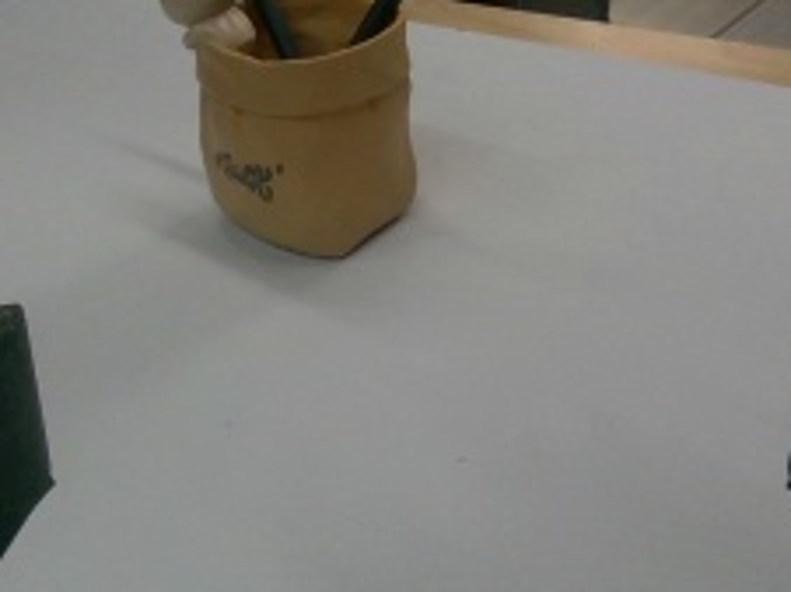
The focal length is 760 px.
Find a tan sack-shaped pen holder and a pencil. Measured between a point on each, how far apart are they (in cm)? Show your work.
Tan sack-shaped pen holder: at (309, 152), depth ≈ 25.8 cm
Pencil: at (386, 5), depth ≈ 26.7 cm
Offset across the image ≈ 6.0 cm
Depth offset = 26.7 - 25.8 = 0.9 cm
Total distance = √(offset across the image² + depth offset²) = √(6.0² + 0.9²) = 6.1 cm
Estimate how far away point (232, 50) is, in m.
0.26
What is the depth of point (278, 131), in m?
0.26
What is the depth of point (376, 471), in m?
0.21
